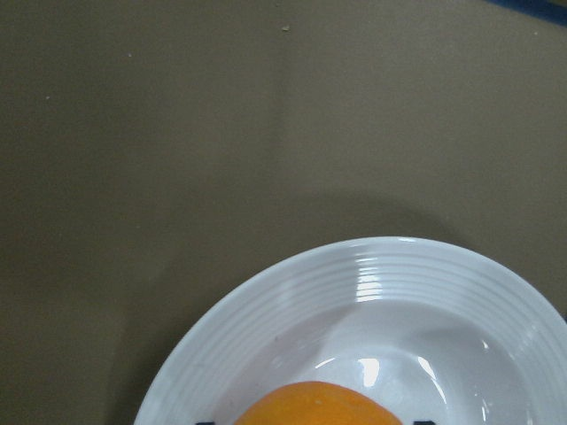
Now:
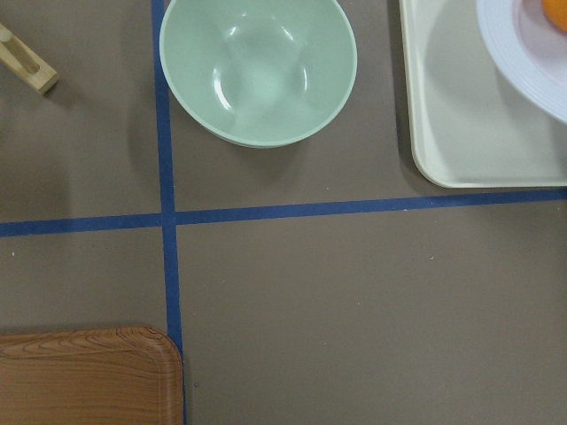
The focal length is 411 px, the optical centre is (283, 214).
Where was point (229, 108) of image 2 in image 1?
out of view
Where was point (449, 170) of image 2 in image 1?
out of view
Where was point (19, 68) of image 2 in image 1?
out of view
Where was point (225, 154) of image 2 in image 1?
out of view
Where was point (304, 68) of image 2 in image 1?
out of view
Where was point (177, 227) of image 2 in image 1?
out of view
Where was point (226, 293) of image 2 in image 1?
out of view
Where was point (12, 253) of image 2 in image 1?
out of view
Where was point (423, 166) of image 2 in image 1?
out of view
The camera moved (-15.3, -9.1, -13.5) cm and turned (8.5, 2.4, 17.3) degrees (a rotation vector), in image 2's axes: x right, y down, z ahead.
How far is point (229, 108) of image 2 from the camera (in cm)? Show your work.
In image 1: out of view, so can't triangulate
Estimated depth ~ 31.3 cm
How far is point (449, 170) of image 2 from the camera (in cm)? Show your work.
In image 1: out of view, so can't triangulate
Estimated depth ~ 35.0 cm
